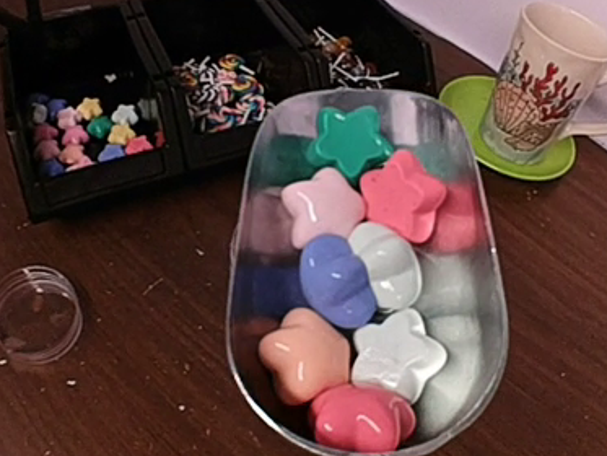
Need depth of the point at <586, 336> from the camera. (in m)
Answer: 0.395
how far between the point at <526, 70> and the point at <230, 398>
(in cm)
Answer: 34.8
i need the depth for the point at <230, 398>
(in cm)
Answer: 33.4
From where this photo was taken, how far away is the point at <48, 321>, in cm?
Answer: 34.3
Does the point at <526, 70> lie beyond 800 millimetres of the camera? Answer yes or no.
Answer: No
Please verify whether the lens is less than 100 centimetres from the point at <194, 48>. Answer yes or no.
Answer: Yes
